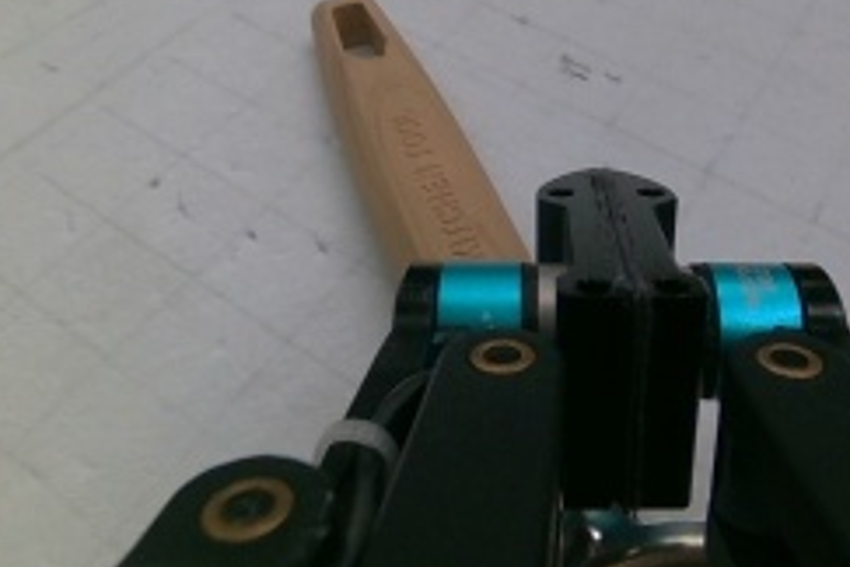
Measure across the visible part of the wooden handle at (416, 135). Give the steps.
Physical span ~ 2.1 cm
Edge pixels: (354, 167), (451, 118)
Span in the image = sqrt((451 - 354)**2 + (167 - 118)**2) = 109 px
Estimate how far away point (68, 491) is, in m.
0.114
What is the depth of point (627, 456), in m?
0.078
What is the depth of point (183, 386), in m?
0.125
